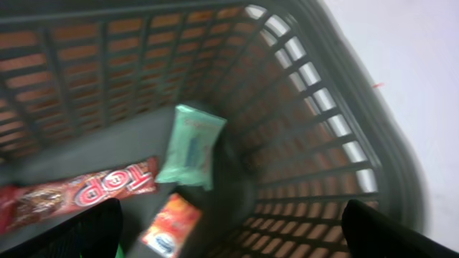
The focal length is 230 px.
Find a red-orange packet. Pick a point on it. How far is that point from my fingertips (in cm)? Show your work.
Where the fingertips would meet: pixel (228, 211), depth ~ 9.5 cm
Red-orange packet: pixel (165, 236), depth ~ 30.5 cm
Forward = object depth - fingertip depth = 30.5 - 9.5 = 21.0 cm
Right of the fingertips ~ -8.6 cm
Down from the fingertips ~ 10.8 cm
Total distance = sqrt(forward**2 + right**2 + down**2) = sqrt(21.0**2 + (-8.6)**2 + 10.8**2) = 25.1 cm
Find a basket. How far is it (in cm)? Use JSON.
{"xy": [105, 60], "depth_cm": 20.2}
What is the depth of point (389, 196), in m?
0.239
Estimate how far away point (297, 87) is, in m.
0.288
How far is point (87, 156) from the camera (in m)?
0.317
